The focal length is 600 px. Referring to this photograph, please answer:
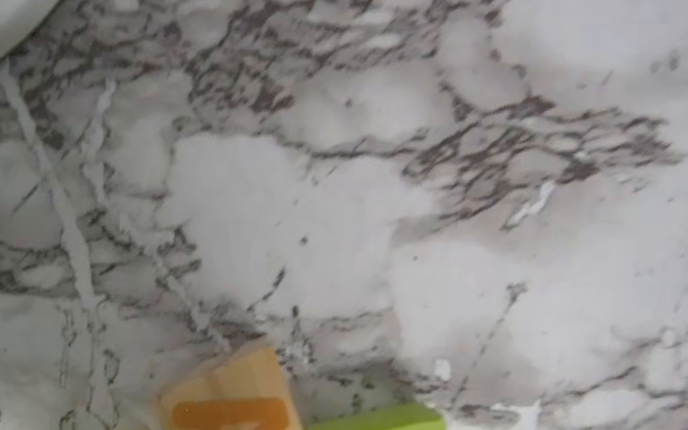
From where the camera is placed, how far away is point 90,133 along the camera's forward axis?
13.5 cm

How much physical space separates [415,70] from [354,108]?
0.017m

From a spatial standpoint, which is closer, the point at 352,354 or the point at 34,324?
the point at 34,324

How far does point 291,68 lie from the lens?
0.151m

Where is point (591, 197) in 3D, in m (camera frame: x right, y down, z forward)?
(0.058, -0.002, 0.174)

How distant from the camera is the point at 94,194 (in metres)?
0.134

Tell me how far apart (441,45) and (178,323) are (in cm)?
8.8

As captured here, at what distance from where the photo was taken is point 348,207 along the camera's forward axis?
0.505ft

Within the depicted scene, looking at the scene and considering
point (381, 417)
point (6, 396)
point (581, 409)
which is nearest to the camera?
point (6, 396)

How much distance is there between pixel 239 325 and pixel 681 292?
113 millimetres

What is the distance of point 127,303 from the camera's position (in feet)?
0.444

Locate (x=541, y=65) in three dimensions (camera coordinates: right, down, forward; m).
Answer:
(0.044, -0.032, 0.171)

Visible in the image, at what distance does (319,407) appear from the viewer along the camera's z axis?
0.490 ft

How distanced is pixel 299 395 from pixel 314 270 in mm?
29

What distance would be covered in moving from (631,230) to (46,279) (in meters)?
0.145

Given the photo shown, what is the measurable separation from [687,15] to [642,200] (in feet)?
0.139

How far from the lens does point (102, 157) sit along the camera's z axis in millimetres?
136

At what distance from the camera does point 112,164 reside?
0.447ft

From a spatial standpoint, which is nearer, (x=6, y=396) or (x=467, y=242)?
(x=6, y=396)

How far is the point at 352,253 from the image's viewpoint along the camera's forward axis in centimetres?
15.4

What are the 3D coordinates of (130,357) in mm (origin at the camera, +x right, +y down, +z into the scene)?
(-51, 32, 135)

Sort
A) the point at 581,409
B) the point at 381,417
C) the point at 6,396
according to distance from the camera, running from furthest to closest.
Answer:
the point at 581,409, the point at 381,417, the point at 6,396

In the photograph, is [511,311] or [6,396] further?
[511,311]
